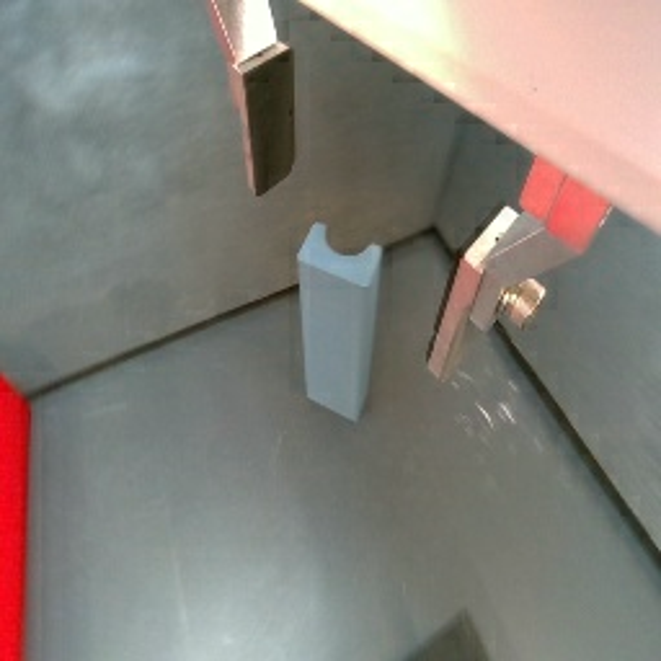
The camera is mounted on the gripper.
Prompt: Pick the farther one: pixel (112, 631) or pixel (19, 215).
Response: Pixel (19, 215), by depth.

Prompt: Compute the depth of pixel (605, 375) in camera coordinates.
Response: Approximately 24.9 cm.

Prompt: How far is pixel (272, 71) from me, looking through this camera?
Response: Close to 12.8 cm.

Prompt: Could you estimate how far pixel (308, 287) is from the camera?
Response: 21.3 cm or so.

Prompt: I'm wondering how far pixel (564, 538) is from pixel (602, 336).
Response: 9.7 cm or so.

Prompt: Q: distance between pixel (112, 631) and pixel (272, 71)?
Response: Around 22.7 cm, point to point.

